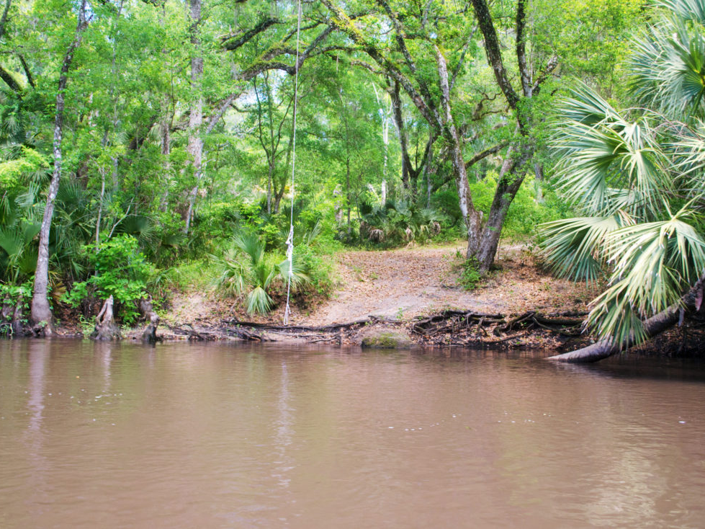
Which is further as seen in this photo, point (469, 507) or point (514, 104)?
point (514, 104)

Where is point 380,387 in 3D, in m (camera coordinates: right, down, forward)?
(0.36, 1.57, 7.37)

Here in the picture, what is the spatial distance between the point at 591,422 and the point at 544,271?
1077 centimetres

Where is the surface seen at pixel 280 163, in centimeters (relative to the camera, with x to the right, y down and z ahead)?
(-322, -450, 2581)

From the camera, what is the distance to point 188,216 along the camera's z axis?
16.8 metres

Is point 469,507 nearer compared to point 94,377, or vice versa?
point 469,507

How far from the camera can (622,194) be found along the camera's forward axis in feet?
29.5

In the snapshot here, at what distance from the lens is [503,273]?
1603 centimetres

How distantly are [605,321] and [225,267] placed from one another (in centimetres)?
943

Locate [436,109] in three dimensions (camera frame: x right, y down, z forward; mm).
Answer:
(2403, -4406, 16430)

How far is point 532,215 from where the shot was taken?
1593 centimetres

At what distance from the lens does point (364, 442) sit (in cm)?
465

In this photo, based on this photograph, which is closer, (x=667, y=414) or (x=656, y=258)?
(x=667, y=414)

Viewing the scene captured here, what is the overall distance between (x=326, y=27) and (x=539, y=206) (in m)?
9.49

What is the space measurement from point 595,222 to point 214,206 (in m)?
11.4

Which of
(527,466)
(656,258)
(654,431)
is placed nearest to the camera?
(527,466)

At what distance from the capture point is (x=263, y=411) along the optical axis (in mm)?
5800

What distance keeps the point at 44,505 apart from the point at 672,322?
906 cm

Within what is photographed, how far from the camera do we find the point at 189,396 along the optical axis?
652cm

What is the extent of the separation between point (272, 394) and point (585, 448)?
11.6ft

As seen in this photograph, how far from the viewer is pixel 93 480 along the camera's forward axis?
3.60 metres

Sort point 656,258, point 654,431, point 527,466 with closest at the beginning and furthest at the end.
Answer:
point 527,466, point 654,431, point 656,258

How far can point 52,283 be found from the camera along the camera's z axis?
540 inches
